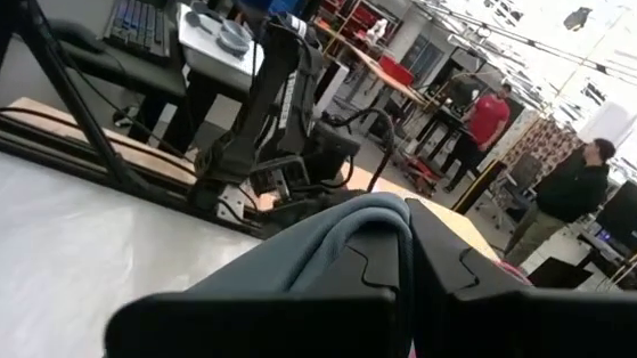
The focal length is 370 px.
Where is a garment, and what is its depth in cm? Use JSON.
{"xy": [491, 113], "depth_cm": 438.3}
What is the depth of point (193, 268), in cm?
60.4
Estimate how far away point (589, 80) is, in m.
4.119
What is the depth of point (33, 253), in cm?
47.3
